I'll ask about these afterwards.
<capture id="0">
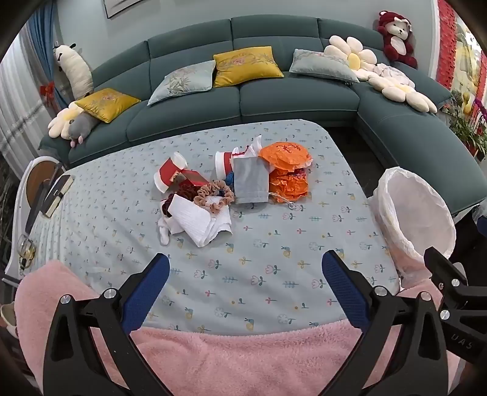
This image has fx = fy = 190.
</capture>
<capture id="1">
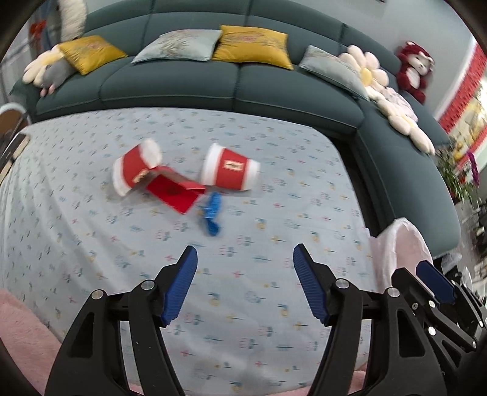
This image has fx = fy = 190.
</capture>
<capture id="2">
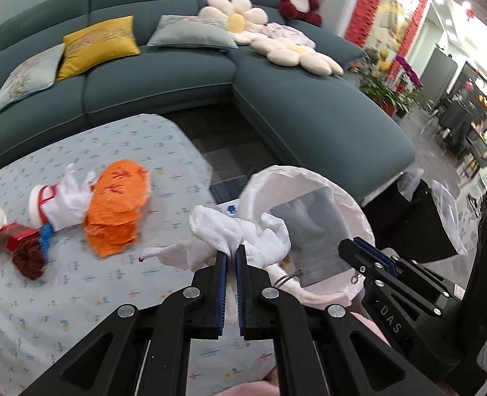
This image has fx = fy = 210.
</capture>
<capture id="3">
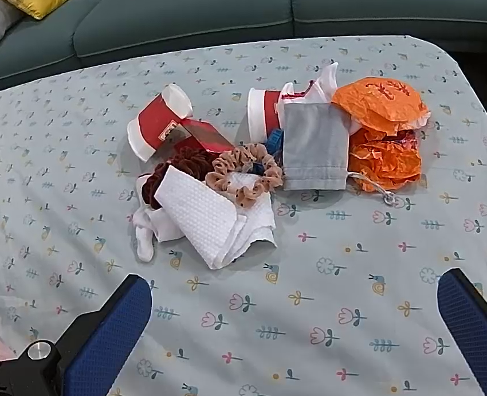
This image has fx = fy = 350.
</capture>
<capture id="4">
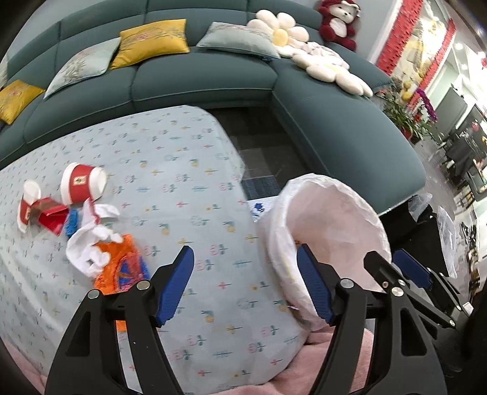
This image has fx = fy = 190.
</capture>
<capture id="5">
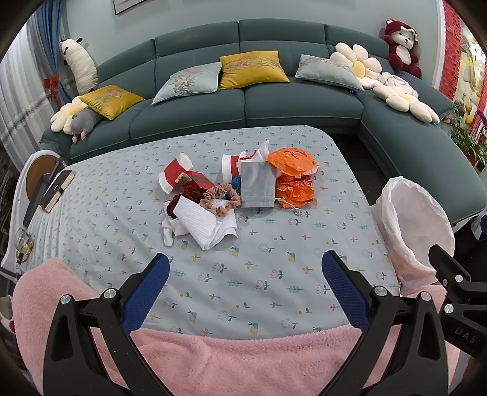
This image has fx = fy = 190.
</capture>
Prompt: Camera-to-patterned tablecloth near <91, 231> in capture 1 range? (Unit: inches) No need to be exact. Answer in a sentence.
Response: The distance from the camera to the patterned tablecloth near <91, 231> in capture 1 is 9 inches.

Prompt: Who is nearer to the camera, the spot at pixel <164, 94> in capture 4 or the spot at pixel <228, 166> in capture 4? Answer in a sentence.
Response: Measured from the camera, the closer of the spot at pixel <164, 94> in capture 4 and the spot at pixel <228, 166> in capture 4 is the spot at pixel <228, 166> in capture 4.

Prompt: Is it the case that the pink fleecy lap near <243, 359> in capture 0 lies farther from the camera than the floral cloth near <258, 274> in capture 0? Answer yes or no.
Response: No

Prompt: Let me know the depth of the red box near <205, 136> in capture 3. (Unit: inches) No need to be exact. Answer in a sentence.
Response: The depth of the red box near <205, 136> in capture 3 is 16 inches.

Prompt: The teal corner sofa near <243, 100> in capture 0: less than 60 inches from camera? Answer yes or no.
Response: Yes

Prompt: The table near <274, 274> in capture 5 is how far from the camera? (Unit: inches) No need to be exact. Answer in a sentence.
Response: Along the camera's viewing axis, the table near <274, 274> in capture 5 is 11 inches out.

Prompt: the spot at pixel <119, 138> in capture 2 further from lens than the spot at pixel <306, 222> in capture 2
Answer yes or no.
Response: Yes

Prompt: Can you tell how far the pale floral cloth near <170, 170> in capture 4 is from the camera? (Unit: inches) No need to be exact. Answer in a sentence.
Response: Relative to the camera, the pale floral cloth near <170, 170> in capture 4 sits at a depth of 12 inches.

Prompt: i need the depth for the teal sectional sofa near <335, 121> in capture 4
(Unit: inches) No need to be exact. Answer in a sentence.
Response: The teal sectional sofa near <335, 121> in capture 4 is at a depth of 23 inches.

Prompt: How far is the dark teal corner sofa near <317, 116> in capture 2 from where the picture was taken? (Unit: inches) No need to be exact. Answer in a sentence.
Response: The distance from the camera to the dark teal corner sofa near <317, 116> in capture 2 is 26 inches.

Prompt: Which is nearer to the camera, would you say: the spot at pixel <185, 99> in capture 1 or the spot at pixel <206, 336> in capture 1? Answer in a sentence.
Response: Depth-wise, of the spot at pixel <185, 99> in capture 1 and the spot at pixel <206, 336> in capture 1, the nearer is the spot at pixel <206, 336> in capture 1.

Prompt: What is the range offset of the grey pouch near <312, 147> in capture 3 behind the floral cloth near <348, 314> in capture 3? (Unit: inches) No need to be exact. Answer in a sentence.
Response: Depth-wise, the grey pouch near <312, 147> in capture 3 exceeds the floral cloth near <348, 314> in capture 3 by 3 inches.

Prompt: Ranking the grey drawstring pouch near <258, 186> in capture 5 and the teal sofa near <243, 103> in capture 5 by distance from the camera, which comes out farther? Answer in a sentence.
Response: Between the grey drawstring pouch near <258, 186> in capture 5 and the teal sofa near <243, 103> in capture 5, the object deeper in the scene is the teal sofa.

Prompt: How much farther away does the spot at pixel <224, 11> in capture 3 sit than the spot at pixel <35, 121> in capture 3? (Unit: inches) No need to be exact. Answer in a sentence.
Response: The depth gap between the spot at pixel <35, 121> in capture 3 and the farther spot at pixel <224, 11> in capture 3 is 12 inches.

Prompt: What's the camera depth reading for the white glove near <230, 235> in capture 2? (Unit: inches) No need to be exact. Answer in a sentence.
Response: From where the picture was taken, the white glove near <230, 235> in capture 2 is about 5 inches away.

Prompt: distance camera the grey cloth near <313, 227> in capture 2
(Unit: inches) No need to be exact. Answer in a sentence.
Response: The distance from the camera to the grey cloth near <313, 227> in capture 2 comes out to 8 inches.

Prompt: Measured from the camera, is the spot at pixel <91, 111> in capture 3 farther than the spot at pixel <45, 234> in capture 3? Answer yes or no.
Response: Yes

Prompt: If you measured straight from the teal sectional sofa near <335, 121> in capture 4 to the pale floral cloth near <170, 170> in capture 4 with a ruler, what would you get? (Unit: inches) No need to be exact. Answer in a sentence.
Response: Measured point to point, the teal sectional sofa near <335, 121> in capture 4 and the pale floral cloth near <170, 170> in capture 4 are 23 inches apart.

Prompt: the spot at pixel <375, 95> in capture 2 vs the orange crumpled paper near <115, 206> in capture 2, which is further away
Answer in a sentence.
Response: Given the spot at pixel <375, 95> in capture 2 and the orange crumpled paper near <115, 206> in capture 2, the farther one from the lens is the spot at pixel <375, 95> in capture 2.

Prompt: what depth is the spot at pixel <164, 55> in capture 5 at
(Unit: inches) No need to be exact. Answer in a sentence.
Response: The estimated depth of the spot at pixel <164, 55> in capture 5 from the camera is 44 inches.

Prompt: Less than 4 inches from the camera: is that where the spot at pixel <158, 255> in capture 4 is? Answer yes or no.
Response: No

